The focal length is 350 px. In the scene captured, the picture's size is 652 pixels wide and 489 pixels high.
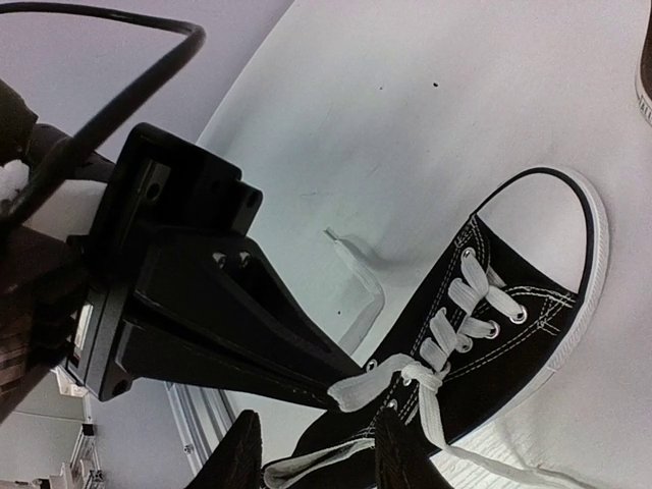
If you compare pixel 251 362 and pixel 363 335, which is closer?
pixel 251 362

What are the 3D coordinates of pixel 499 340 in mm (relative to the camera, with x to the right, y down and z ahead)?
(88, 47, 152)

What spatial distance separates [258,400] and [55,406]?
1.49 meters

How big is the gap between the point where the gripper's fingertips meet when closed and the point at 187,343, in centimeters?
4.8

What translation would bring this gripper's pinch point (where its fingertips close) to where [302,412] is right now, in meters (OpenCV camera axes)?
(-0.016, 0.083, 0.167)

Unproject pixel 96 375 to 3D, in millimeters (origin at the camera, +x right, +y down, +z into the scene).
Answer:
(-78, 45, 100)

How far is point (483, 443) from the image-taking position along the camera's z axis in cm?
16.4

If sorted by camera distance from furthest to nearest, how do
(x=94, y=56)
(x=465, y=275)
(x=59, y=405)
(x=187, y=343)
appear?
(x=59, y=405), (x=94, y=56), (x=465, y=275), (x=187, y=343)

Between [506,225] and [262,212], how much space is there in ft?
0.87

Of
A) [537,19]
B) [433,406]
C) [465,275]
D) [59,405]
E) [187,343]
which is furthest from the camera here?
[59,405]

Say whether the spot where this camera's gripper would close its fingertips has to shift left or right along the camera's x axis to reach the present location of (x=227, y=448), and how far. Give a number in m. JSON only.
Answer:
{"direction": "left", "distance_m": 0.024}

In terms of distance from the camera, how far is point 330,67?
36.6 cm

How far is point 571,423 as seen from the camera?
0.14m

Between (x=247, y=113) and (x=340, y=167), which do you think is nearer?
(x=340, y=167)

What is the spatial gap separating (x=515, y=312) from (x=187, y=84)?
0.58m

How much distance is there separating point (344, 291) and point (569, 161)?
184mm

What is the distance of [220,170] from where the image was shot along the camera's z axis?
0.434 feet

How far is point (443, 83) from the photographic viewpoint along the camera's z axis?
0.25 m

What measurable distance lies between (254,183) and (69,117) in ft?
1.23

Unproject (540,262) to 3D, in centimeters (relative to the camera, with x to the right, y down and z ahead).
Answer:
(10.4, 0.8, 14.2)

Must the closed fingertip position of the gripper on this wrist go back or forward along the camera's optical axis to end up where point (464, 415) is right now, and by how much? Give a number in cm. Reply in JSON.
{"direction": "forward", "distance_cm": 6.1}

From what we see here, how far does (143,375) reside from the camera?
0.10 meters

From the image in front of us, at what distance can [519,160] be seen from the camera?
0.20 meters

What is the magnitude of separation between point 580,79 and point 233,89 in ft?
1.68

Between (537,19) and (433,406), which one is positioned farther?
(537,19)

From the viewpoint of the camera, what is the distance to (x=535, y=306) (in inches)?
5.54

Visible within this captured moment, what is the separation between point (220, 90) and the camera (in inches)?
22.19
